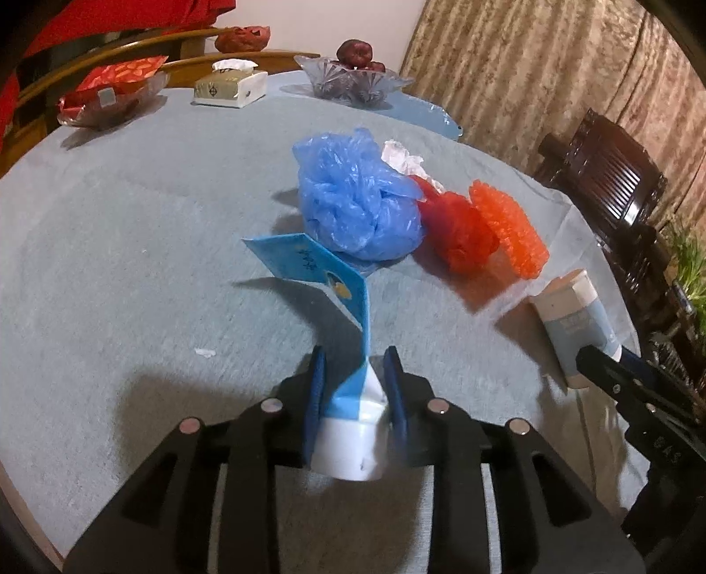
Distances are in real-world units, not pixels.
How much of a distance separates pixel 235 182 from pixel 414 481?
0.810 ft

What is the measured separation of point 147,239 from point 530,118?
2.248 metres

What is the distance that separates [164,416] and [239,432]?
63 mm

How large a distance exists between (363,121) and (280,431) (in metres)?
0.412

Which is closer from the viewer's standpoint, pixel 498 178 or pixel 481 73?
pixel 498 178

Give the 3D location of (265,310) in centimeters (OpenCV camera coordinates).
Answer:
(-4.7, 1.2, 14.0)

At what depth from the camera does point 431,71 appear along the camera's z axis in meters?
1.704

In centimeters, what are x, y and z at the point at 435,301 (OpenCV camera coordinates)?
(5.3, 0.9, 16.9)

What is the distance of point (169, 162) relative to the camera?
0.714 feet

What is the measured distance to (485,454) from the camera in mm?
62

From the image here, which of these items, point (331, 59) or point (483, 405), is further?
point (331, 59)

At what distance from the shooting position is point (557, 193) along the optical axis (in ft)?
1.165

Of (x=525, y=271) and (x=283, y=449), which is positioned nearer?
(x=283, y=449)

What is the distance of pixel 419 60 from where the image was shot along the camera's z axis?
67.09 inches

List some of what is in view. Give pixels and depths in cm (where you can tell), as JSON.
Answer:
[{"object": "flattened blue-and-white tube", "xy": [354, 435], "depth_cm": 8.0}, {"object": "crumpled blue plastic bag", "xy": [357, 198], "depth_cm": 14.0}, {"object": "round table", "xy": [131, 247], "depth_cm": 14.3}, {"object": "red bag", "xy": [455, 225], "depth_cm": 16.2}, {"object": "glass fruit bowl", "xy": [353, 79]}, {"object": "tissue box", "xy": [231, 85], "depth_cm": 32.9}]

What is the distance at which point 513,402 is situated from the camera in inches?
5.21

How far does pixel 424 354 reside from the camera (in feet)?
0.469

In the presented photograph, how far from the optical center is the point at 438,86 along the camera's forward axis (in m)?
1.738
